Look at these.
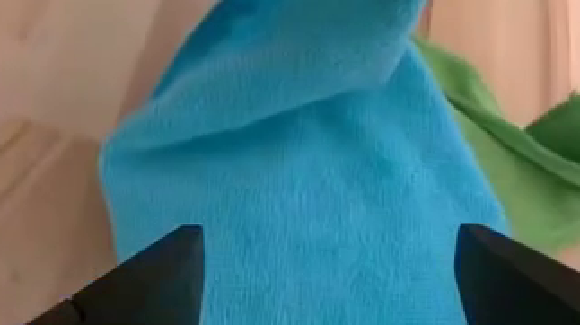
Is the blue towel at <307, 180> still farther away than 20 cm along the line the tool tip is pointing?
no

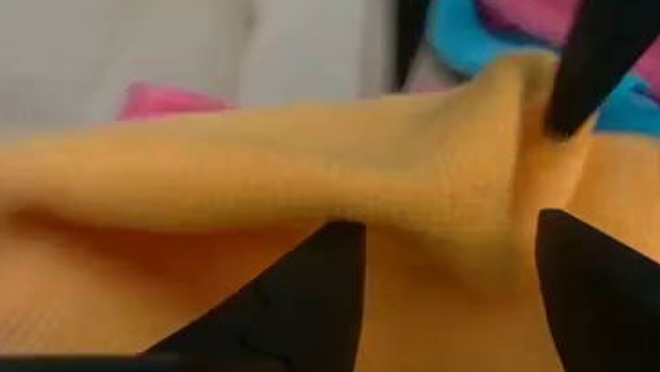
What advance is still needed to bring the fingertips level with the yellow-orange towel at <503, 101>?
approximately 1.7 cm

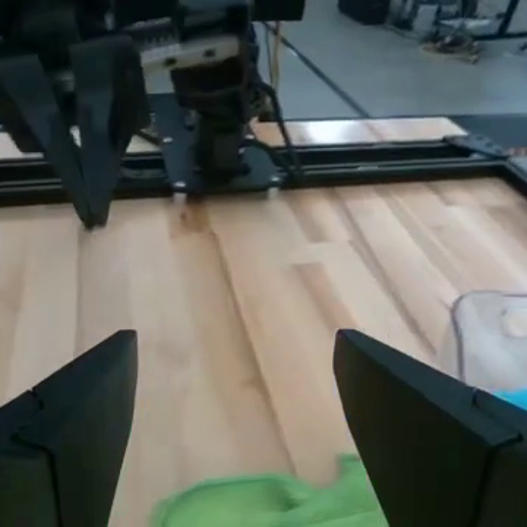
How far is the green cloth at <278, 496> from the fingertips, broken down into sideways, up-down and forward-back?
right: 3.6 cm; down: 16.9 cm; forward: 11.7 cm

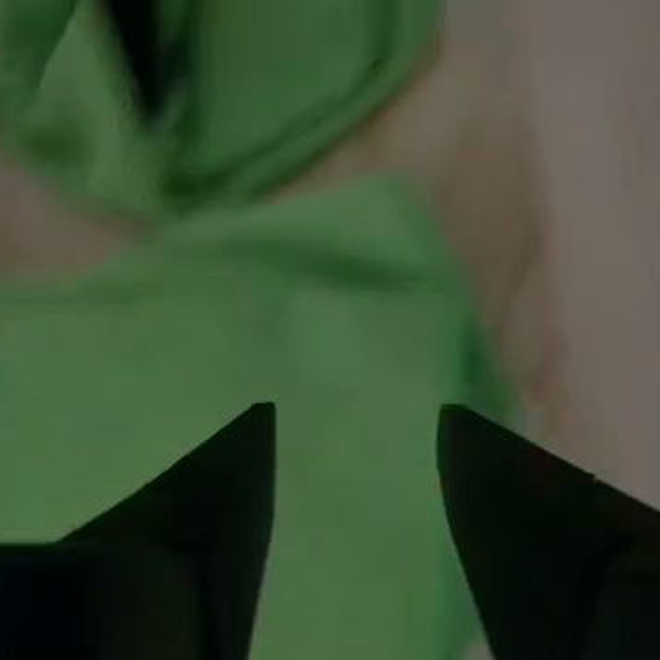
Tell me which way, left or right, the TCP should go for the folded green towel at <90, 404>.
left

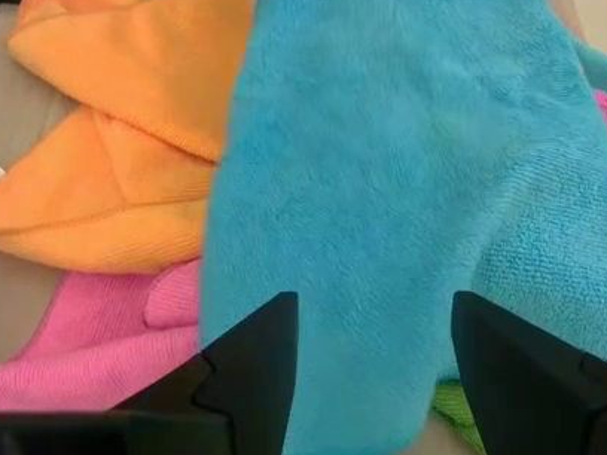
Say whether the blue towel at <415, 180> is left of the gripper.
no

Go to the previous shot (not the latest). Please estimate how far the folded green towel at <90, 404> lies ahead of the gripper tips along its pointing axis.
approximately 6.4 cm

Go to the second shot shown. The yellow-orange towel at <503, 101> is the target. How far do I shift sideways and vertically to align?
right: 1.0 cm; up: 2.0 cm

